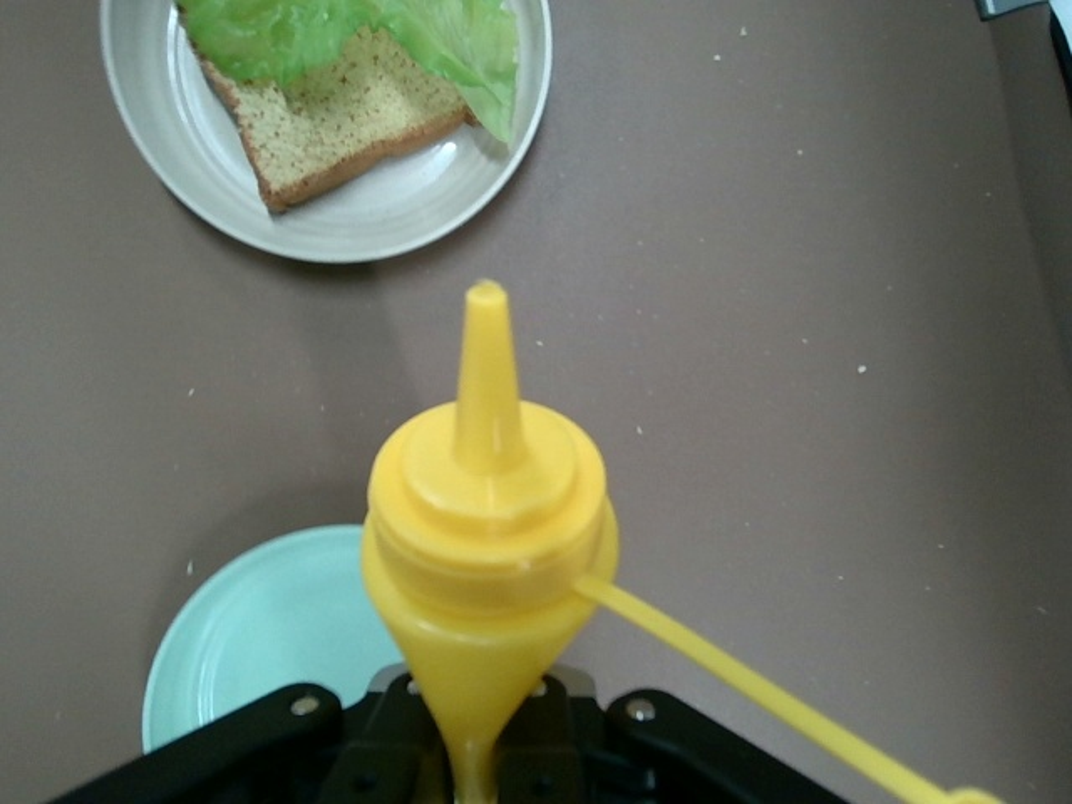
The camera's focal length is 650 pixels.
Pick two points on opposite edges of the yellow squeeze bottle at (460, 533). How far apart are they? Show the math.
True size ≈ 4.2 cm
Edge pixels: (369, 485), (593, 605)
Apparent size = √((593 − 369)² + (605 − 485)²) = 254 px
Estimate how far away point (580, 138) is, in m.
0.327
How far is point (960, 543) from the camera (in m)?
0.359
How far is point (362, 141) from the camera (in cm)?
30.0
